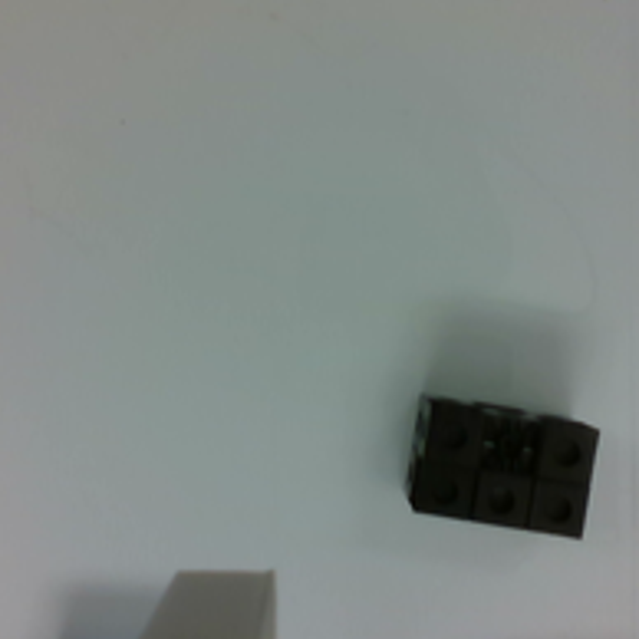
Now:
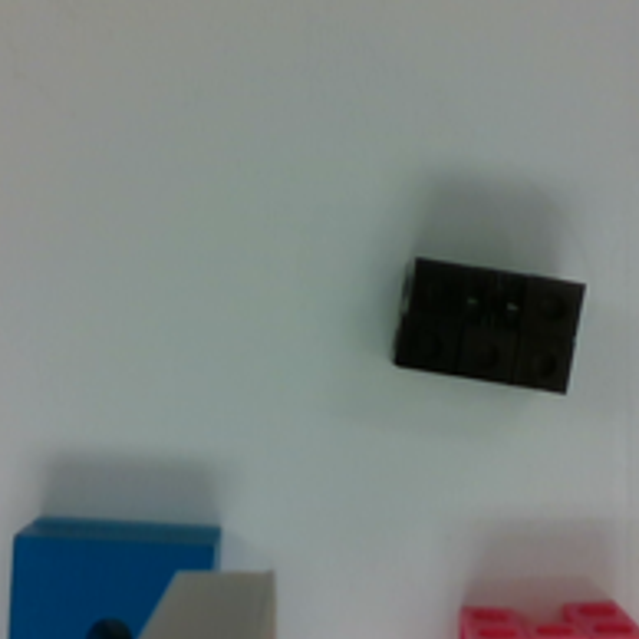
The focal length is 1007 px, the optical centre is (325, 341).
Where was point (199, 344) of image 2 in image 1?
[214, 476]
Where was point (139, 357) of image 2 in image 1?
[155, 489]
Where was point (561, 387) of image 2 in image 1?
[577, 532]
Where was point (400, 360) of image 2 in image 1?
[416, 504]
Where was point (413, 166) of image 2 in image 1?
[426, 297]
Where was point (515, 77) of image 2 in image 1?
[527, 209]
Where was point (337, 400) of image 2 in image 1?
[352, 531]
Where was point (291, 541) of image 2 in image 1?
out of view
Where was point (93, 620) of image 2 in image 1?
out of view
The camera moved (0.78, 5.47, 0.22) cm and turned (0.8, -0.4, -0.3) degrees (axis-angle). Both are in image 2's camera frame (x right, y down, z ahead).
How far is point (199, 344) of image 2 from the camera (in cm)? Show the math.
Match in image 1: (214, 476)
Lens distortion: small
Corrected for the turn = (214, 476) rotated by (-0.8, 0.4, 0.3) degrees = (220, 490)
Disparity in y = 490 − 344 = 146 px
Pixels from centre = 490 − 341 = 149 px
Depth = (focal length × move down − pixels from centre × move ahead) / disparity = (1007 × 5.47 − 149 × 0.22) / 146 = (5508.29 − 32.78) / 146 = 5475.51 / 146 = 37.5 cm
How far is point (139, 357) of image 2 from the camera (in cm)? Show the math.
Match in image 1: (155, 489)
Lens distortion: small
Corrected for the turn = (155, 489) rotated by (-0.8, 0.4, 0.3) degrees = (161, 502)
Disparity in y = 502 − 357 = 145 px
Pixels from centre = 502 − 341 = 161 px
Depth = (focal length × move down − pixels from centre × move ahead) / disparity = (1007 × 5.47 − 161 × 0.22) / 145 = (5508.29 − 35.42) / 145 = 5472.87 / 145 = 37.7 cm
